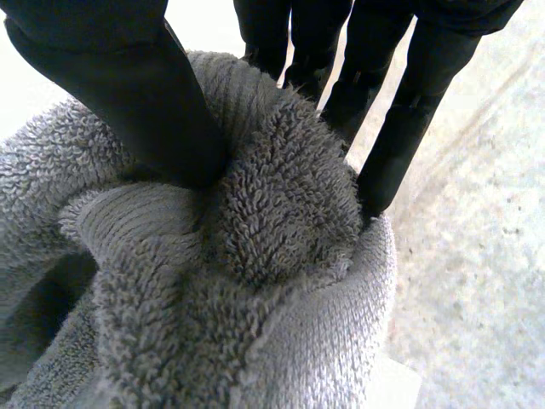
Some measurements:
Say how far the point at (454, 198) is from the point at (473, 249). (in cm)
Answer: 10.3 centimeters
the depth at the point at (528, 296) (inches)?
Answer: 22.5 inches
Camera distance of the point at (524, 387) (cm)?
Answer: 54.5 centimeters
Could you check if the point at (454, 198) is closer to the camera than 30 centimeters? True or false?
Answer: false
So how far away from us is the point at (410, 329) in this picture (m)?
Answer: 0.642 meters
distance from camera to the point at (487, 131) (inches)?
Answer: 26.2 inches
